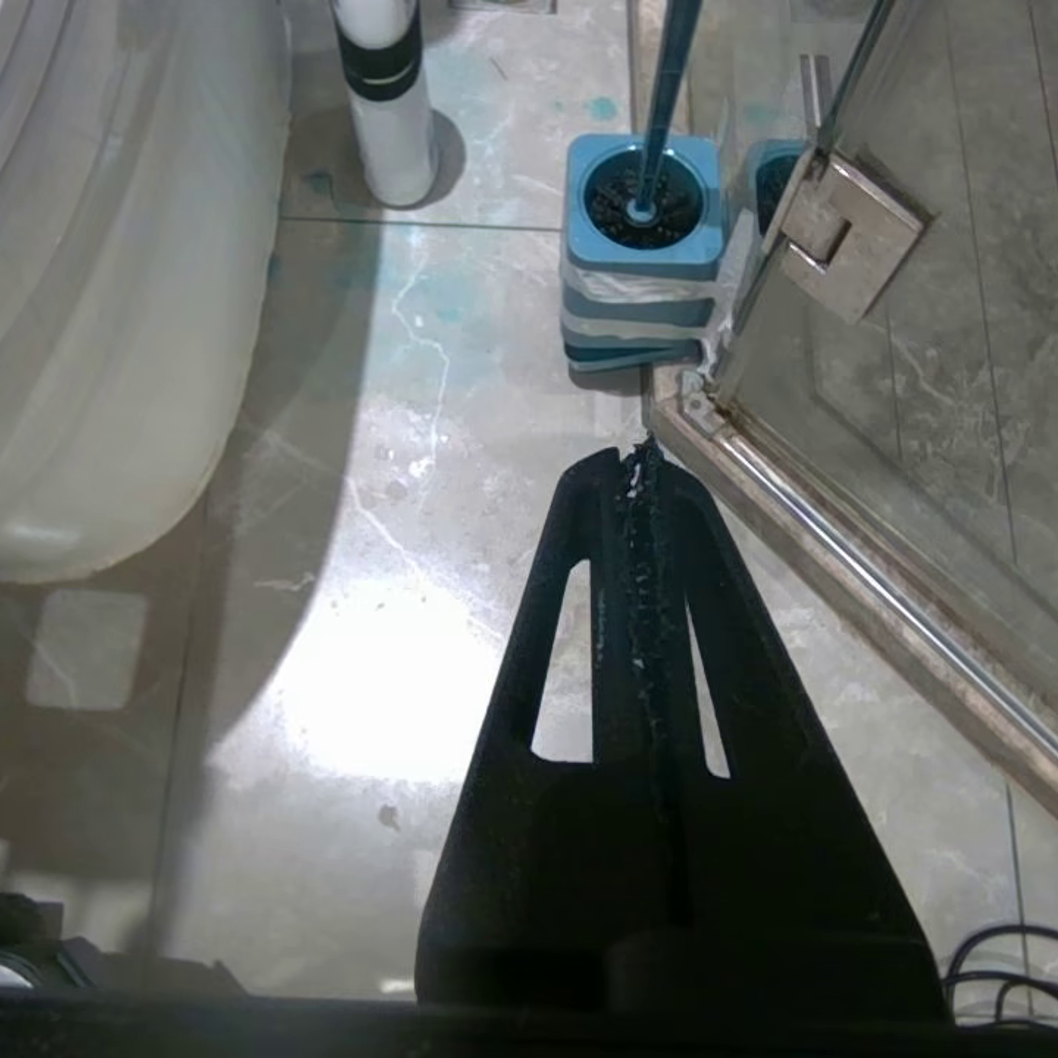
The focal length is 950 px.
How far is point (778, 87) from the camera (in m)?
0.506
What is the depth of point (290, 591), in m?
0.683
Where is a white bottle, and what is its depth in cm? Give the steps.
Position in the image: (378, 75)
Edges: (352, 105), (426, 94)
Apparent size = sqrt((426 - 352)**2 + (105 - 94)**2) = 75 px
True size ~ 5.3 cm
Depth = focal length * true size / apparent size = 950 * 5.3 / 75 = 67.1 cm
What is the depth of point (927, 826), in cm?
62.6
